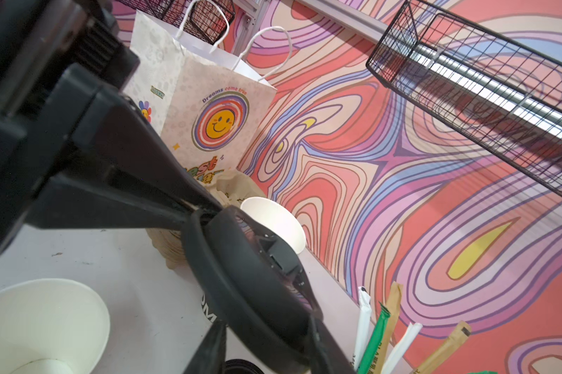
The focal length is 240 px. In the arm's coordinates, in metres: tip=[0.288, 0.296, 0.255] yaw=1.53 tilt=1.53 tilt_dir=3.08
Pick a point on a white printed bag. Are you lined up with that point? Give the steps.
White printed bag: pixel (202, 107)
Where the gripper would land if lowered straight down: (266, 332)
Offset right in the picture ~ -0.100 m
Offset up in the picture ~ 0.321 m
Picture right, in the arm's axes = (cos(yaw), sin(yaw)) = (cos(1.53), sin(1.53)) = (0.041, 0.999)
Picture up, in the arm's axes = (-sin(yaw), cos(yaw)) = (-0.999, 0.041)
Move = offset right * picture right + offset up * picture up = -0.100 * (0.041, 0.999) + 0.321 * (-0.999, 0.041) = (-0.325, -0.087) m
Goal = tip + move = (0.288, 0.296) + (-0.325, -0.087) = (-0.037, 0.209) m
Length of the move = sqrt((-0.325)**2 + (-0.087)**2) = 0.336 m
Lined up (within 0.02 m)? 0.336 >= 0.02, so no
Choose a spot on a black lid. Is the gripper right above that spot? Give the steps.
Black lid: pixel (242, 264)
Where the gripper would land if lowered straight down: (266, 332)
Offset right in the picture ~ -0.022 m
Offset up in the picture ~ 0.008 m
Picture right, in the arm's axes = (cos(yaw), sin(yaw)) = (cos(1.53), sin(1.53)) = (0.041, 0.999)
Picture up, in the arm's axes = (-sin(yaw), cos(yaw)) = (-0.999, 0.041)
Move = offset right * picture right + offset up * picture up = -0.022 * (0.041, 0.999) + 0.008 * (-0.999, 0.041) = (-0.009, -0.022) m
Goal = tip + move = (0.288, 0.296) + (-0.009, -0.022) = (0.279, 0.274) m
Length of the move = sqrt((-0.009)**2 + (-0.022)**2) = 0.024 m
Lined up (within 0.02 m)? 0.024 >= 0.02, so no
